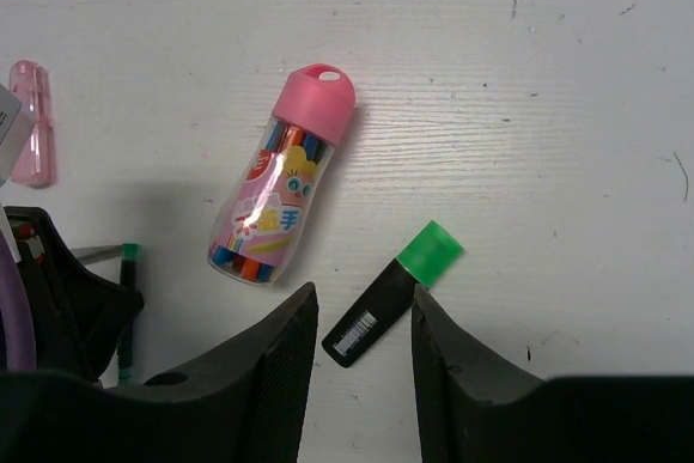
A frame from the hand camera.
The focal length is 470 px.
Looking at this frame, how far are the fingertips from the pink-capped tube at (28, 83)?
About 32.1 cm.
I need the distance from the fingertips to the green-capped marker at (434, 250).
About 13.4 cm.
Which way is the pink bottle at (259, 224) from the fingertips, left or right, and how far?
6.4 cm to the left.
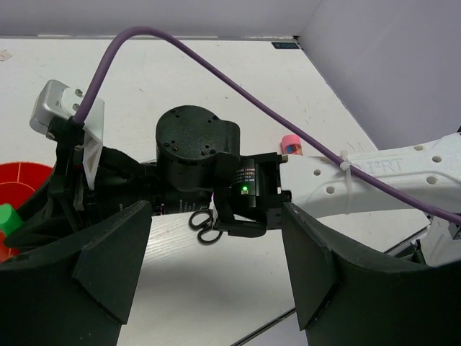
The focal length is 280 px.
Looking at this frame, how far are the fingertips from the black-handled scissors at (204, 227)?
About 36.8 cm.
